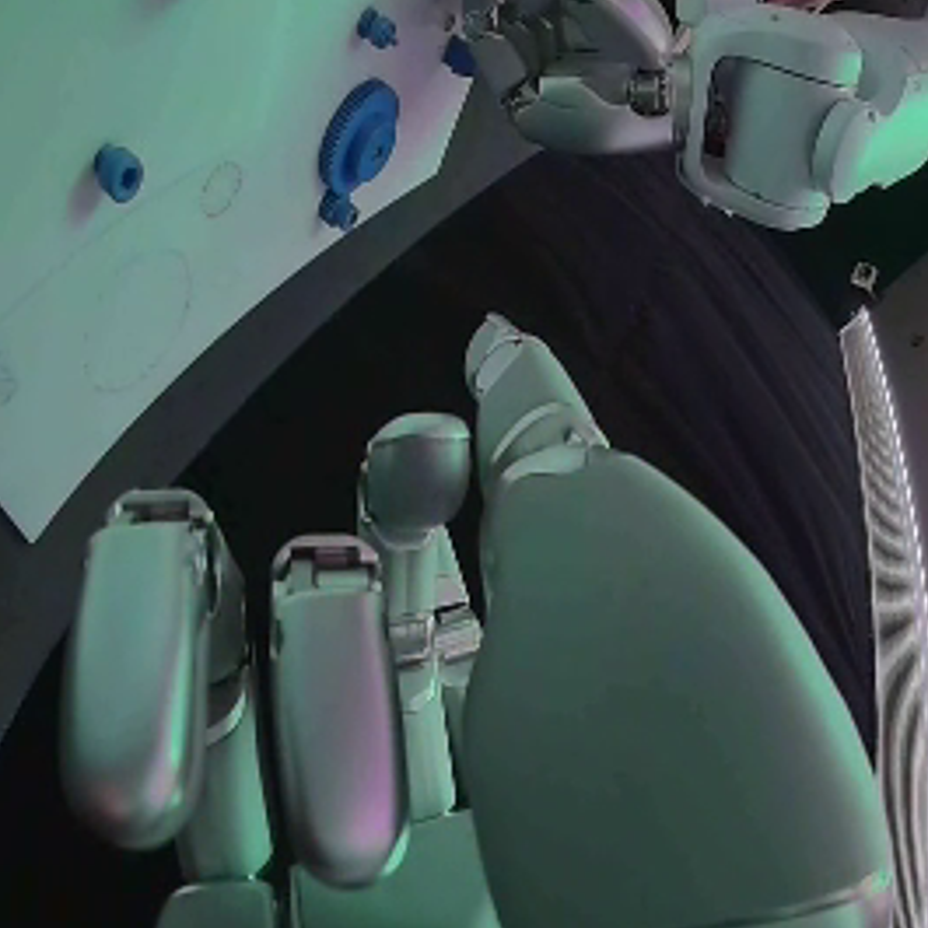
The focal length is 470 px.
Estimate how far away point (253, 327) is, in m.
0.28
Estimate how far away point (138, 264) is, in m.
0.14
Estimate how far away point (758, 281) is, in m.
1.92
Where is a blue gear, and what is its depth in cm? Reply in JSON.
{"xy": [358, 141], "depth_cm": 22.5}
